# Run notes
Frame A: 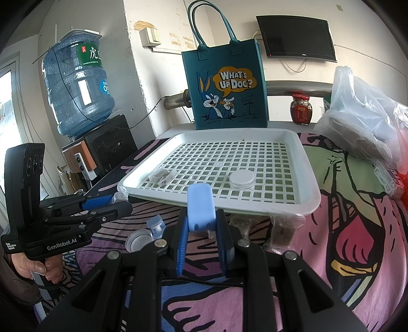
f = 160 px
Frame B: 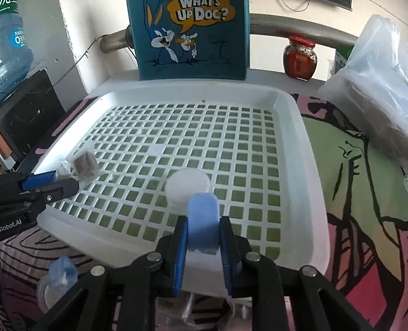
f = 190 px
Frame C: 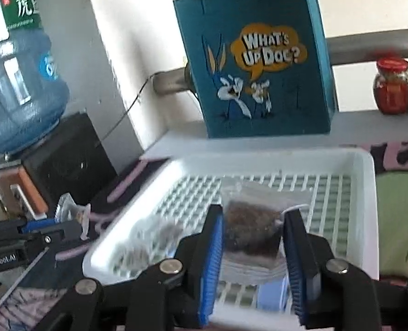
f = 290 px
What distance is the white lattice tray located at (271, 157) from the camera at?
approximately 39.4 centimetres
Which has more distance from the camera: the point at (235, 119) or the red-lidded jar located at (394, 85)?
the point at (235, 119)
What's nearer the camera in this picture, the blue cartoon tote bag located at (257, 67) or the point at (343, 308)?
the point at (343, 308)
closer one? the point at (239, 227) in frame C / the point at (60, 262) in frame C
the point at (239, 227) in frame C
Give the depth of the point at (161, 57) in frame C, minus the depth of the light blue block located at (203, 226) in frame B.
61.4 centimetres
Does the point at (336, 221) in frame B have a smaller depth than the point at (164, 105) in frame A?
yes
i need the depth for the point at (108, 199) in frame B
approximately 16.2 centimetres
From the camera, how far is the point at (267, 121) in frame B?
approximately 22.6 centimetres
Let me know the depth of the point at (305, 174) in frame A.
approximately 18.4 centimetres
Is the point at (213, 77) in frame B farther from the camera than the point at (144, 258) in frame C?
yes
